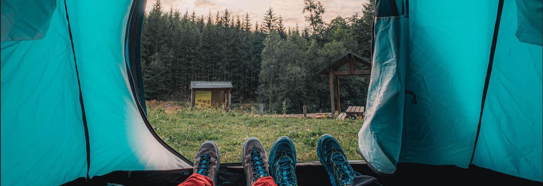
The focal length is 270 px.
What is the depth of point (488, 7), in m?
1.33
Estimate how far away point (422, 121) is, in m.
1.48
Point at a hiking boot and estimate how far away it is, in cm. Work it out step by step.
Position in the image: (208, 160)
Opposite edges: (207, 177), (208, 141)
Size in pixels = sqrt((208 - 207)^2 + (177 - 141)^2) = 36 px
Physical size: about 20.0 cm
Depth = focal length * physical size / size in pixels = 270 * 20.0 / 36 = 150.0 cm
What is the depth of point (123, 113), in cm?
146.3
